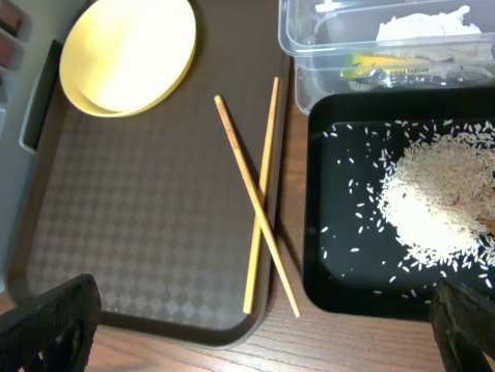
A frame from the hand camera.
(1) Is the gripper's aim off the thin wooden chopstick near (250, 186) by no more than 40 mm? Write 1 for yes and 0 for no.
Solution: 0
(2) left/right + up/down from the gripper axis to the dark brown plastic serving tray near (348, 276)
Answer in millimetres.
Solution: It's 77 mm to the right and 128 mm down in the gripper's frame.
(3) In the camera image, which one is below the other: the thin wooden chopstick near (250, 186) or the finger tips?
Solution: In the camera image, the finger tips are below the thin wooden chopstick near (250, 186).
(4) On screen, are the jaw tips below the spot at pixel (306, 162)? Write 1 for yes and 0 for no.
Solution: 1.
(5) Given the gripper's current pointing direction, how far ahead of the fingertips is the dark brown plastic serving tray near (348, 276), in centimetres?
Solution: About 16.6 cm along the axis.
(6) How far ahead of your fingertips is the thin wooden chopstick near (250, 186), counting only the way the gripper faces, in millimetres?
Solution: Around 228 mm to go.
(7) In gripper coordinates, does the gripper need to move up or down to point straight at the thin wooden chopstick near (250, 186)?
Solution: In gripper coordinates, pointing straight at the thin wooden chopstick near (250, 186) requires the gripper to move down.
